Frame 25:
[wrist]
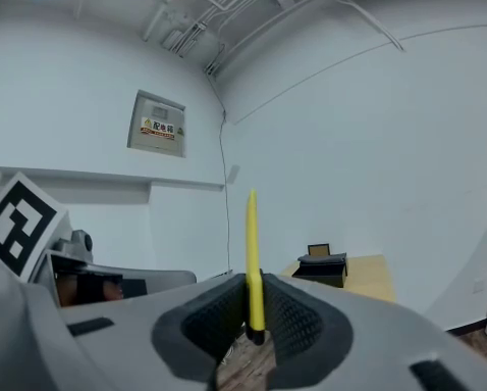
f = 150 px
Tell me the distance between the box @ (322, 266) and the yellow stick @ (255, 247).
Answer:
~735 mm
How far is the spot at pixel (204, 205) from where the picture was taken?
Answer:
The camera is 1298 mm from the spot at pixel (204, 205).
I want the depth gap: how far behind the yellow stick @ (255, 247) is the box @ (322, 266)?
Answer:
It's 548 mm deeper.
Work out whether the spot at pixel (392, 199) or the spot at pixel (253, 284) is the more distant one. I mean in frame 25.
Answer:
I think the spot at pixel (392, 199).
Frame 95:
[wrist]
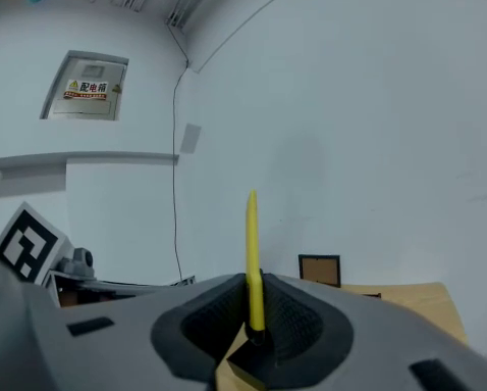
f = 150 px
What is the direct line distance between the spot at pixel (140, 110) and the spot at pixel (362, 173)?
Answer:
I'd say 1175 mm.
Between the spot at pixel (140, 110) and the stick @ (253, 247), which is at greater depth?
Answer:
It would be the spot at pixel (140, 110).
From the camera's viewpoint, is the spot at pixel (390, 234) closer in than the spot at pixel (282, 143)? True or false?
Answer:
True
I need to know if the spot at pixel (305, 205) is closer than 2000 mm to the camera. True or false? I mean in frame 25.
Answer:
True
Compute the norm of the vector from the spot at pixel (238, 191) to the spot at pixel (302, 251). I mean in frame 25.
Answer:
~790 mm
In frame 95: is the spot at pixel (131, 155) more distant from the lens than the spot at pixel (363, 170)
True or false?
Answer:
True
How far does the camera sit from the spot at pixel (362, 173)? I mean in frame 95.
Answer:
The depth is 371 mm.
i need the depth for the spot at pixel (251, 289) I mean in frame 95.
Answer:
Somewhere near 95 mm.
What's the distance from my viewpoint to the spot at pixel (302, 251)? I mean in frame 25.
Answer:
1013 mm from the camera.
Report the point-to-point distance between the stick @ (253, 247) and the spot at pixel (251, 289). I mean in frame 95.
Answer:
Approximately 30 mm.
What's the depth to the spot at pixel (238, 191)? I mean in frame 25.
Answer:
1470 mm, roughly.
